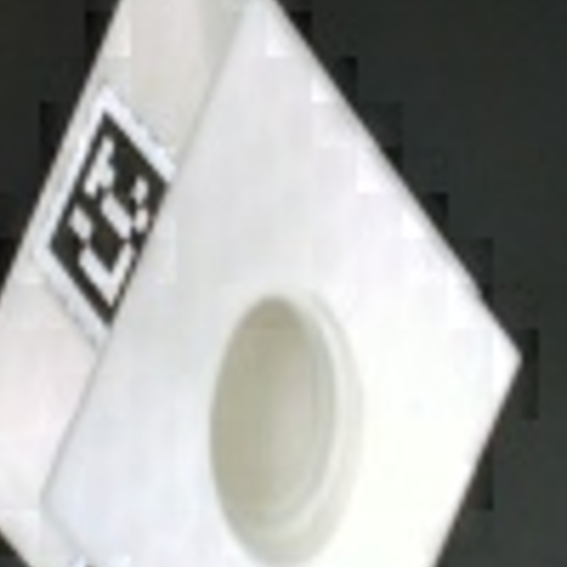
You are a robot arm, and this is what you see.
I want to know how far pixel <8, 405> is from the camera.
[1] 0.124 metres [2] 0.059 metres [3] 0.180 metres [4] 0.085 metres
[3]
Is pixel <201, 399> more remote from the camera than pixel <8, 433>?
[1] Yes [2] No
[2]
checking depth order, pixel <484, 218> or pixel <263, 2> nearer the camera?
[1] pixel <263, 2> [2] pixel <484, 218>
[1]
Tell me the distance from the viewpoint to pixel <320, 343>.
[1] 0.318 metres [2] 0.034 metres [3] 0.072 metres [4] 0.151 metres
[4]
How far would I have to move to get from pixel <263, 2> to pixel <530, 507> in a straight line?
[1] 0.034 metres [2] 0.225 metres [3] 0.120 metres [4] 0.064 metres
[3]
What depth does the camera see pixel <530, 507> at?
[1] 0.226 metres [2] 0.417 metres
[1]
